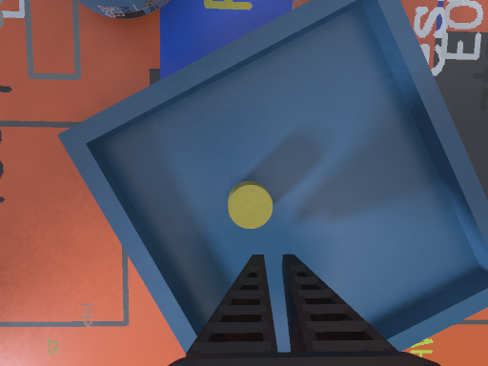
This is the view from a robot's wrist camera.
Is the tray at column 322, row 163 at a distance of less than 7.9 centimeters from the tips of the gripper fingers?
Yes.

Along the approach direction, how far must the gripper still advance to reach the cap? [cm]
0.8 centimeters.

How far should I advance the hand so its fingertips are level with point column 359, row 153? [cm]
3.1 centimeters.

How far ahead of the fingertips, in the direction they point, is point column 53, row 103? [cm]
4.1 centimeters.

